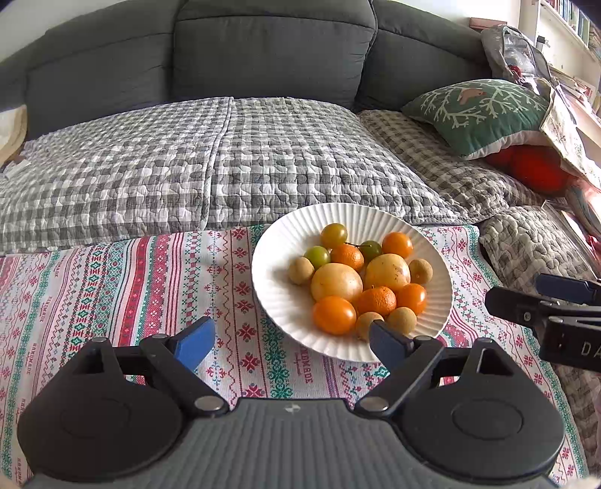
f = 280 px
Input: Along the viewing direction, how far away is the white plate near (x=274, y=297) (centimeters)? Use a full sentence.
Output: The white plate near (x=274, y=297) lies at roughly 26 centimeters from the camera.
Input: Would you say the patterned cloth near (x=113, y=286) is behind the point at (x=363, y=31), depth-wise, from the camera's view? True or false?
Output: false
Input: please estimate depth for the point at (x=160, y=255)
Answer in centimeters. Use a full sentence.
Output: The range from the camera to the point at (x=160, y=255) is 31 centimeters.
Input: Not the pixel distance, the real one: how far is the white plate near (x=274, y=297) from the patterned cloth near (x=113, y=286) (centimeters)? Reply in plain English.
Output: Straight-line distance, the white plate near (x=274, y=297) to the patterned cloth near (x=113, y=286): 20 centimeters.
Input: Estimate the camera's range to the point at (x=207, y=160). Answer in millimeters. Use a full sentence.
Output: The point at (x=207, y=160) has a depth from the camera of 365 millimeters.
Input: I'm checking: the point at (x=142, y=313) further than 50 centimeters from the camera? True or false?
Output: false
